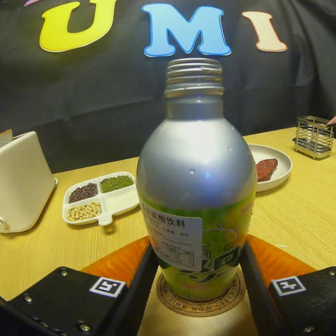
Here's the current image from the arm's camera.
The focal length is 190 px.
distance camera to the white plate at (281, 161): 14 inches
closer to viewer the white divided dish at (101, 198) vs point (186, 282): point (186, 282)
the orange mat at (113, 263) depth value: 4 inches
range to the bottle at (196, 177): 3 inches
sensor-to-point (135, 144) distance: 23 inches
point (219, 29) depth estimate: 20 inches
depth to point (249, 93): 26 inches
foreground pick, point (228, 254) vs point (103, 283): point (103, 283)
